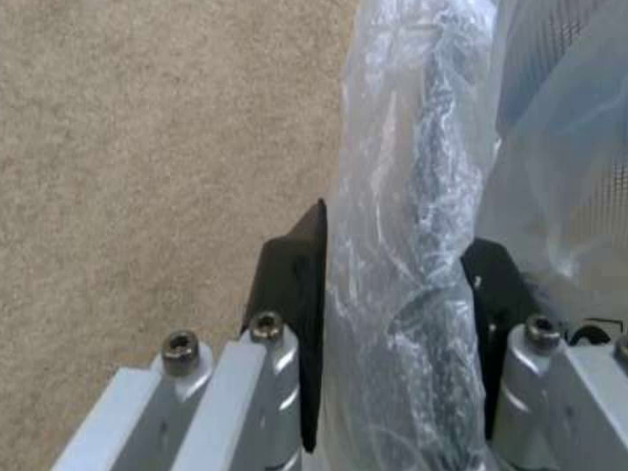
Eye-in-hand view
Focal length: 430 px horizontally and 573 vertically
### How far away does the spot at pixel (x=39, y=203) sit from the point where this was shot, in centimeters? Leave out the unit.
32.6

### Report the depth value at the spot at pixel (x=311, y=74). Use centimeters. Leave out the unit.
36.8

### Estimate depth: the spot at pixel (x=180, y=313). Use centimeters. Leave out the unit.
30.9

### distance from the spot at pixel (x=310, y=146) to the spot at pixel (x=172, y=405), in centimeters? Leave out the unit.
28.2

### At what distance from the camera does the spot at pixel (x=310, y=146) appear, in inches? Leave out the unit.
13.8

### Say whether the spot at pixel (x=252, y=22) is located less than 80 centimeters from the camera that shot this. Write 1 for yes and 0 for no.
1

